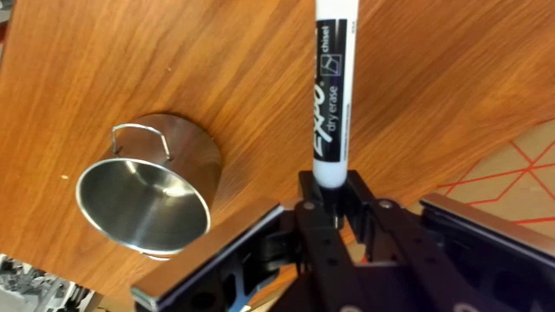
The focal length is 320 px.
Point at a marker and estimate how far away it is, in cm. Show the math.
Location: (338, 109)
Edges: (313, 93), (351, 94)
Apparent span = sqrt((351 - 313)^2 + (94 - 93)^2) = 38 px
Real span: about 1.6 cm
Depth = focal length * real span / apparent span = 320 * 1.6 / 38 = 13.5 cm
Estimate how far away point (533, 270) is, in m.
0.095
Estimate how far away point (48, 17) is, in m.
0.217
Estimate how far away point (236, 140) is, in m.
0.267
